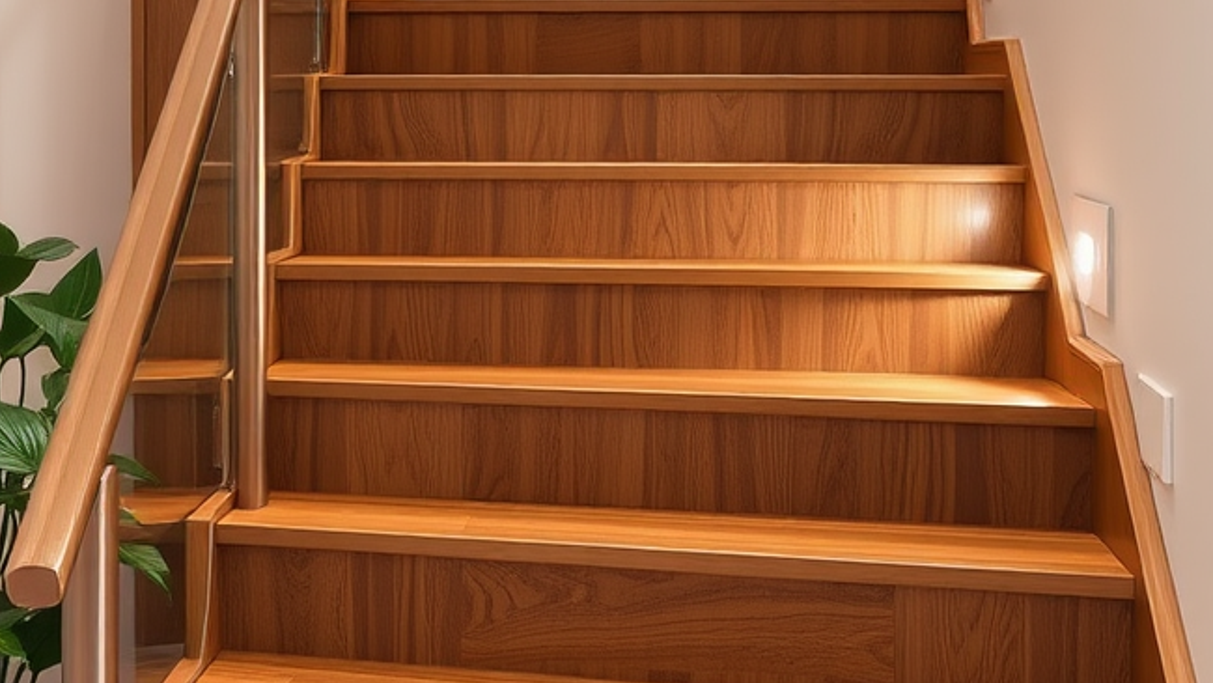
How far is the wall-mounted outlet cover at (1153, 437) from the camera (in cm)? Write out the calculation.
Endpoints: (1153, 379), (1153, 478)
Actual size: about 11.6 cm
Apparent size = 478 - 379 = 99 px
Focal length: about 1750 px
Depth = focal length * actual size / apparent size = 1750 * 11.6 / 99 = 205.1 cm
